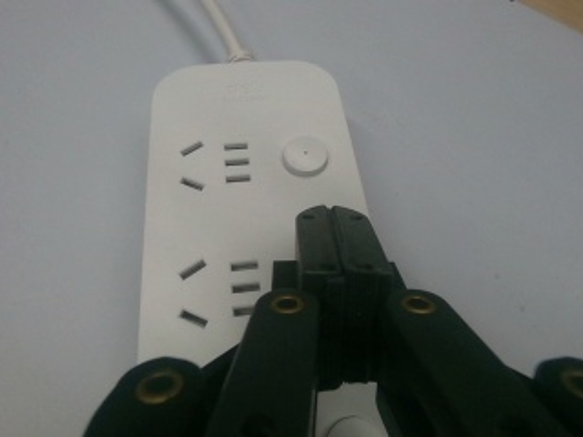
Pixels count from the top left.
The point at x=53, y=142 is how far from the strip seen at x=201, y=226? Report lengths in inches. No need to be exact. Digits only. -> 4
From where this photo was taken, how far away is the strip seen at x=201, y=226? Report lengths in inches. No need to be exact. Digits only. -> 4
Q: distance between the point at x=476, y=17 and the point at x=66, y=306? Report lengths in inches. No need to be exact. Digits only. -> 10
How far away does the point at x=476, y=17 sit from the point where this was shot? Report lengths in inches. No need to be exact. Digits only. -> 9
